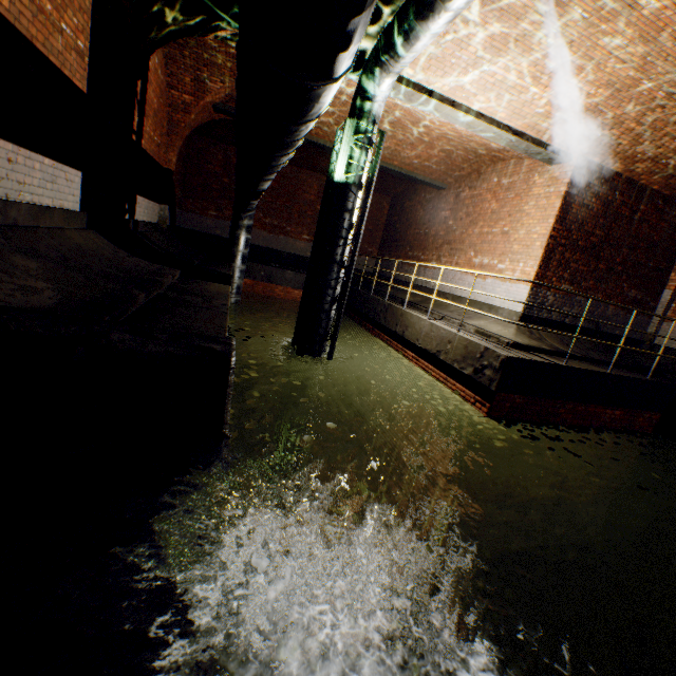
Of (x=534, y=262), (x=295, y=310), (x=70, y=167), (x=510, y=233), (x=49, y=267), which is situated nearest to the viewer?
(x=49, y=267)

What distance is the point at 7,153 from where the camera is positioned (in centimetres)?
338

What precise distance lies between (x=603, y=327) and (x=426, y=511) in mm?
7247

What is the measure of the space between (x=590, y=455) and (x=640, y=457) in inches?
66.5

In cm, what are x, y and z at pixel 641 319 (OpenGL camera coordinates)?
(889, 54, -989)

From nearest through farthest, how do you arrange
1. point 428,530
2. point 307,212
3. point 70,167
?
point 70,167, point 428,530, point 307,212

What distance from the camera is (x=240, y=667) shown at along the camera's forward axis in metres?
4.69

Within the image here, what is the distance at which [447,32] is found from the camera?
17.4 ft

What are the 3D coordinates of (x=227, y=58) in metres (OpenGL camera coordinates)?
(-2.58, 6.54, -7.91)

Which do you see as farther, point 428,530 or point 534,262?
point 534,262

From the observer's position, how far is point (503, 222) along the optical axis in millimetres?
9562

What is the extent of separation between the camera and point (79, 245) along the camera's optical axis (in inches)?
167

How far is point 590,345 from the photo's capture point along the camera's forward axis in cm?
885

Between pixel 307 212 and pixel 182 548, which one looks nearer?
pixel 182 548

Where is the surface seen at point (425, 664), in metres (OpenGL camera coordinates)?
(1.40, -5.24, -5.42)

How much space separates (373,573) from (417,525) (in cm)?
138

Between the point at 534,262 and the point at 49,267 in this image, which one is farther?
the point at 534,262

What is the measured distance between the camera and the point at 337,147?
22.3 ft

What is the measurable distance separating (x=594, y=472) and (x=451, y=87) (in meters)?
8.63

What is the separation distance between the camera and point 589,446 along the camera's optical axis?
726cm

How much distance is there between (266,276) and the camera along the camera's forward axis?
1404cm

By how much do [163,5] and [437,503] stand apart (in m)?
9.88

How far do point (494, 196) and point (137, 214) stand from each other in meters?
9.72
